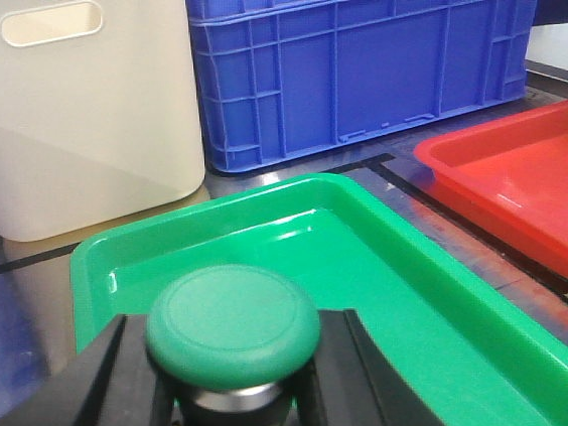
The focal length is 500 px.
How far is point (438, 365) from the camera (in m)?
0.310
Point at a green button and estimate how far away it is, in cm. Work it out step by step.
Pixel: (231, 326)
Opposite edges: (146, 337), (317, 316)
Span in pixels = √((317 − 146)² + (337 − 316)²) = 172 px
Actual span ≈ 3.7 cm
Distance = focal length × actual span ÷ span in pixels = 500 × 3.7 ÷ 172 = 10.8 cm
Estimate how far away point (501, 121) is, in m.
0.527
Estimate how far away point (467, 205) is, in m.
0.443
